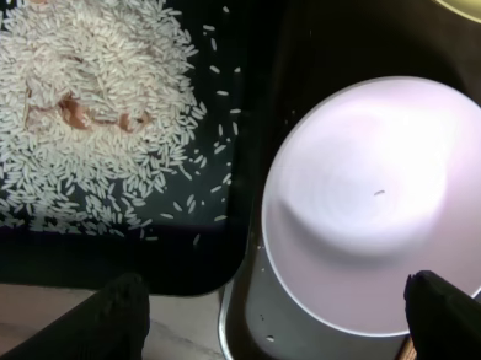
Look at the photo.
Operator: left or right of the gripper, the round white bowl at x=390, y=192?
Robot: right
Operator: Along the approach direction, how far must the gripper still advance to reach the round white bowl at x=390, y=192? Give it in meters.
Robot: 0.120 m
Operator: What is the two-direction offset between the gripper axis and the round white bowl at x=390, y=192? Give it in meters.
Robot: right: 0.065 m, then down: 0.046 m
